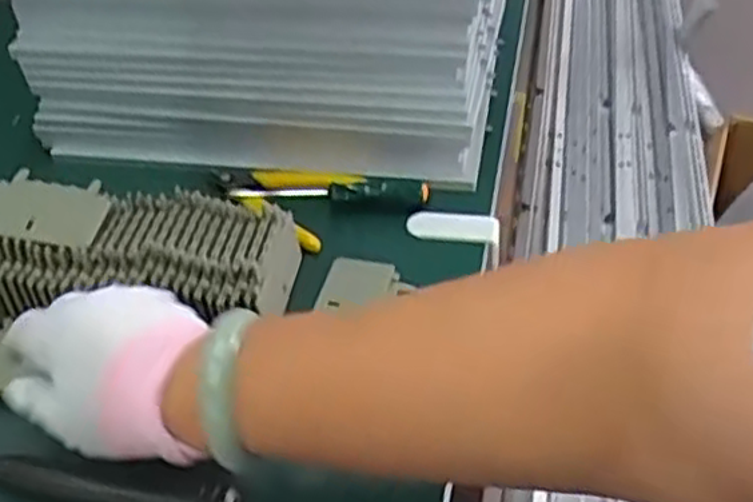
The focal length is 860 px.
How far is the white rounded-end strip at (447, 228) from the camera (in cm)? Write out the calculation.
Edge pixels: (405, 223), (500, 231)
True size ≈ 6.6 cm
Size in pixels = √((500 - 405)² + (231 - 223)²) = 95 px
Distance = focal length × true size / size in pixels = 860 × 6.6 / 95 = 59.7 cm
